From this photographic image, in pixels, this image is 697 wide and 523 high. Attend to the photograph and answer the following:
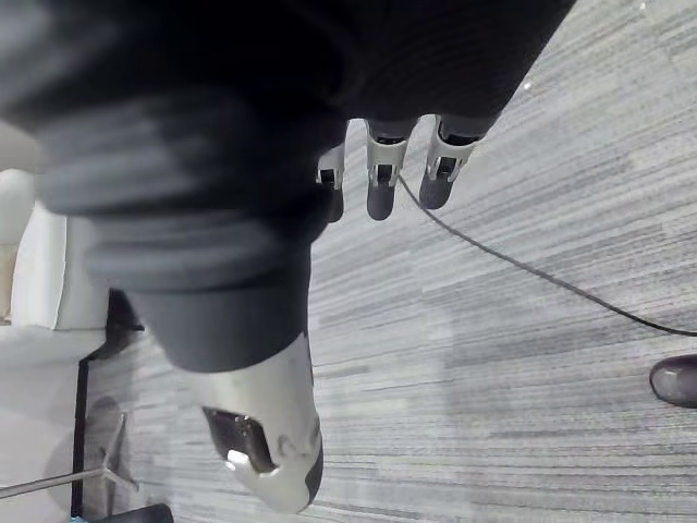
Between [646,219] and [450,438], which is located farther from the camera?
[450,438]

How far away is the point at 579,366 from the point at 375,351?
38.3 cm

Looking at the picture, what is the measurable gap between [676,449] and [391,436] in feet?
1.480

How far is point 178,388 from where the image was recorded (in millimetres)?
1322

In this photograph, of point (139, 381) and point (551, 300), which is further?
point (139, 381)

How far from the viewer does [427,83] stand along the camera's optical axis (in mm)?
70

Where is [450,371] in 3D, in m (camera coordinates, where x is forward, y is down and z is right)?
(0.641, 0.195, 0.215)

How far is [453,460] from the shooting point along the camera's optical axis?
2.002 feet

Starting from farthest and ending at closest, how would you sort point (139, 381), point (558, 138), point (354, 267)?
point (139, 381) → point (354, 267) → point (558, 138)

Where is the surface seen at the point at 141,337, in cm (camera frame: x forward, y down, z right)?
(164.0, 33.2, -99.5)

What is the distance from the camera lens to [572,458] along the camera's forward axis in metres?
0.509

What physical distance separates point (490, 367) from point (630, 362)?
7.80 inches

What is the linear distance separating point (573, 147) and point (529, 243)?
0.180m

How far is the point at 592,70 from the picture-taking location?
1.890 ft

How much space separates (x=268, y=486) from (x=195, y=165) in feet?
0.237

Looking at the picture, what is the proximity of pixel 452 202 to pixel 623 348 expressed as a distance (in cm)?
38.1

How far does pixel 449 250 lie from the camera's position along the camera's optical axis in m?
0.681

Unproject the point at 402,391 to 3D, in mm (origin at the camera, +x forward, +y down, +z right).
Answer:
(697, 256, 132)

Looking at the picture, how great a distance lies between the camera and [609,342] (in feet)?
1.663

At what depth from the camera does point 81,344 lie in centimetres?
135.4

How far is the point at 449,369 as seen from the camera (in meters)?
0.642

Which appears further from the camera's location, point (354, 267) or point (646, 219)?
point (354, 267)

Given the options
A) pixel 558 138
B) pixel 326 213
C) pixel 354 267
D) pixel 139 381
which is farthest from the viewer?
pixel 139 381
